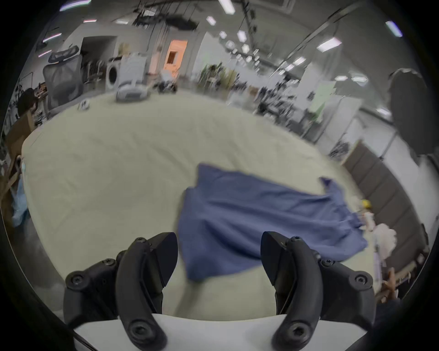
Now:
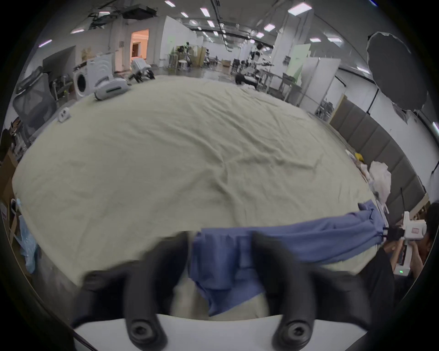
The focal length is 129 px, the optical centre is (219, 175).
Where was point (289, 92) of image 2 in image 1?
[309, 128]
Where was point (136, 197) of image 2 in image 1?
[111, 204]
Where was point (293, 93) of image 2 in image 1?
[312, 129]
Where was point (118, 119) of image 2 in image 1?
[126, 126]
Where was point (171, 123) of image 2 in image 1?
[168, 143]
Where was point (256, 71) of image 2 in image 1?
[281, 102]
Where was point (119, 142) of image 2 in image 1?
[117, 149]
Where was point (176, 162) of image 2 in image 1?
[155, 183]
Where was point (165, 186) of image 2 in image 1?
[137, 202]
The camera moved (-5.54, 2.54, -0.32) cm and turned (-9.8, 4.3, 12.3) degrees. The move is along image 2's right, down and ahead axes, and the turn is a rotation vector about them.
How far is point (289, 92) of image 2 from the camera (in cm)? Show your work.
Match in image 1: (309, 128)
Lens distortion: too large to triangulate
Depth by eye: about 321.2 cm
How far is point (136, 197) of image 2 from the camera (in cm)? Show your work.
Match in image 1: (111, 204)
Lens distortion: too large to triangulate
Depth by eye: about 15.4 cm
